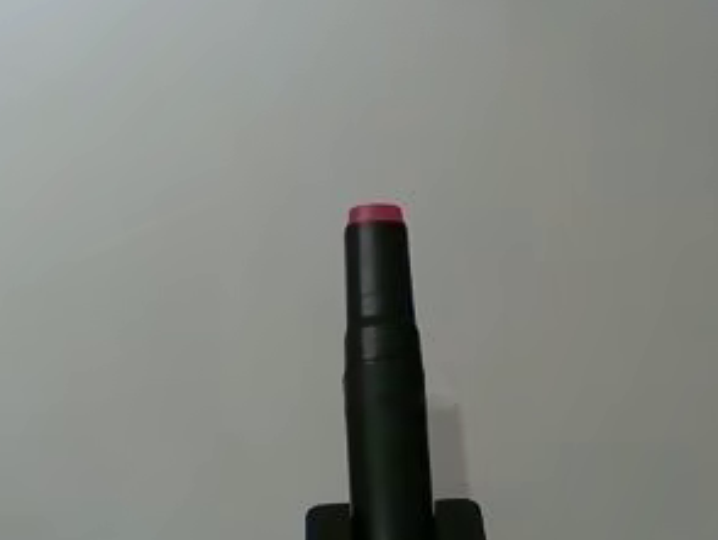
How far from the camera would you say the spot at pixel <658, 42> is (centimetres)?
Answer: roughly 42.9 cm
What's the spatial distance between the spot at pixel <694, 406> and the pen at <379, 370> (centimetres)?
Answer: roughly 20.4 cm
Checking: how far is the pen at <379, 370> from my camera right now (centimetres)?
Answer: roughly 17.0 cm
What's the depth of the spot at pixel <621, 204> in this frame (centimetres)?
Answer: roughly 38.2 cm
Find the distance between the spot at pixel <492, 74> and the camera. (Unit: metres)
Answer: roughly 0.419 m
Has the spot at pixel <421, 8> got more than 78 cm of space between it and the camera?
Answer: no
